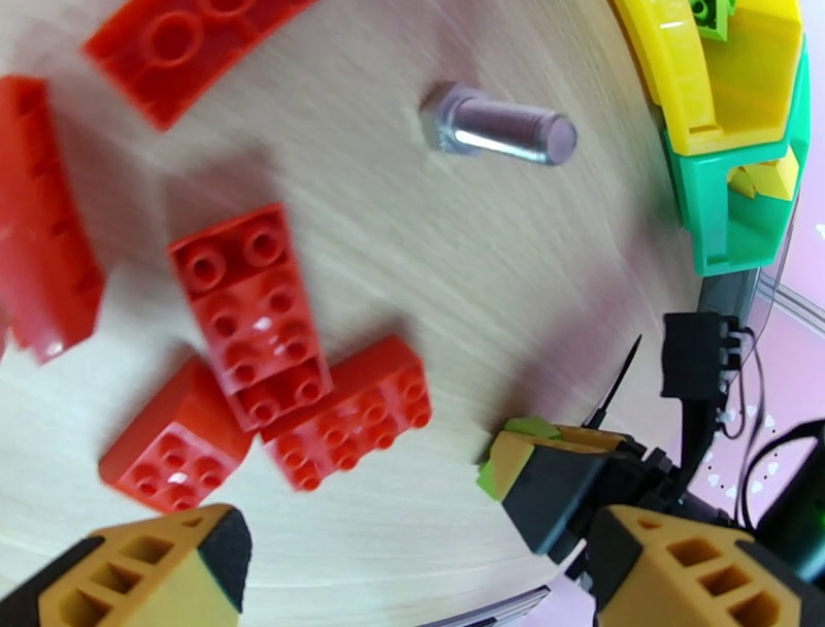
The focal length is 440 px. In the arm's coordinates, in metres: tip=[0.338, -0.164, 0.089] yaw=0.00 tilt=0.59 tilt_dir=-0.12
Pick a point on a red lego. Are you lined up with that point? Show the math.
Red lego: pixel (380, 399)
Going straight down, the gripper lands at: (319, 397)
Gap right in the image ≈ 0.022 m
Gap up in the image ≈ -0.012 m
Image right, in the arm's axes = (cos(yaw), sin(yaw)) = (cos(0.00), sin(0.00)) = (1.000, 0.000)
Image up, in the arm's axes = (-sin(yaw), cos(yaw)) = (0.000, 1.000)
Move = gap right · image right + gap up · image up = 0.022 · (1.000, 0.000) + (-0.012) · (0.000, 1.000) = (0.022, -0.012) m
Goal = tip + move = (0.338, -0.164) + (0.022, -0.012) = (0.360, -0.176) m
Length of the move = √(0.022² + (-0.012)²) = 0.025 m
Lined up (within 0.02 m)? 0.025 ≥ 0.02, so no
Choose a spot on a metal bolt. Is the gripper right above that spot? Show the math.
Metal bolt: pixel (465, 123)
Going straight down, the gripper lands at: (319, 397)
Gap right in the image ≈ 0.056 m
Gap up in the image ≈ 0.077 m
Image right, in the arm's axes = (cos(yaw), sin(yaw)) = (cos(0.00), sin(0.00)) = (1.000, 0.000)
Image up, in the arm's axes = (-sin(yaw), cos(yaw)) = (0.000, 1.000)
Move = gap right · image right + gap up · image up = 0.056 · (1.000, 0.000) + 0.077 · (0.000, 1.000) = (0.056, 0.077) m
Goal = tip + move = (0.338, -0.164) + (0.056, 0.077) = (0.394, -0.087) m
Length of the move = √(0.056² + 0.077²) = 0.095 m
Lined up (within 0.02 m)? 0.095 ≥ 0.02, so no
